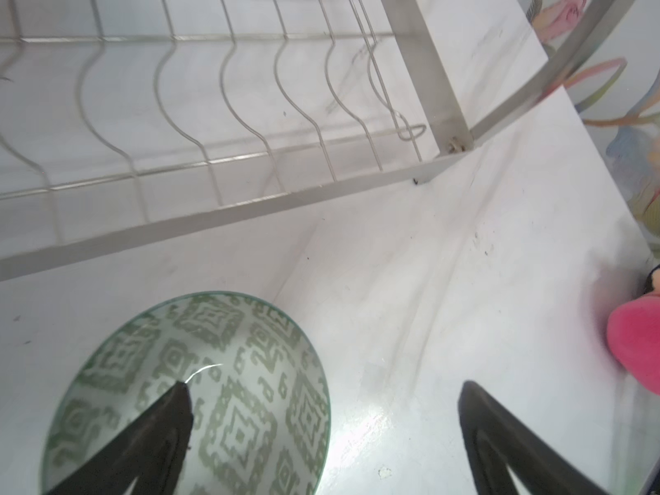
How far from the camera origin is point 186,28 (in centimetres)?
20.7

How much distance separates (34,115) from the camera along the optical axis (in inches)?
6.64

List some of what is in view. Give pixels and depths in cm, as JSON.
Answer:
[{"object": "grey-green patterned bowl", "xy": [242, 376], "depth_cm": 18.7}]

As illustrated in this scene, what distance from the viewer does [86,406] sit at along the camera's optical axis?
12.1 cm

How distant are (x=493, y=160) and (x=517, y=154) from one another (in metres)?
0.042

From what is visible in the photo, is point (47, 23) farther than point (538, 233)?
No

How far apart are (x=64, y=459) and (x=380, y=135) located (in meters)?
0.277

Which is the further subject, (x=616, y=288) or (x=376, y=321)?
(x=616, y=288)

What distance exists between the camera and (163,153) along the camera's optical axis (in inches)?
7.44

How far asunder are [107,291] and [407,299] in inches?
8.46

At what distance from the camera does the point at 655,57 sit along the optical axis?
14.16 inches

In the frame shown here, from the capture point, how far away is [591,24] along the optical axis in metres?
0.134

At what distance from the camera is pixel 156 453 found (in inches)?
3.07

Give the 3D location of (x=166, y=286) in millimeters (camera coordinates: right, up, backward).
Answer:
(-107, -23, -181)

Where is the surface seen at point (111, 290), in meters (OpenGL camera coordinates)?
(-0.135, -0.025, -0.170)

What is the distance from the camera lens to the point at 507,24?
368mm

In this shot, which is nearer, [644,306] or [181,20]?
[181,20]

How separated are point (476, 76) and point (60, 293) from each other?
428 millimetres
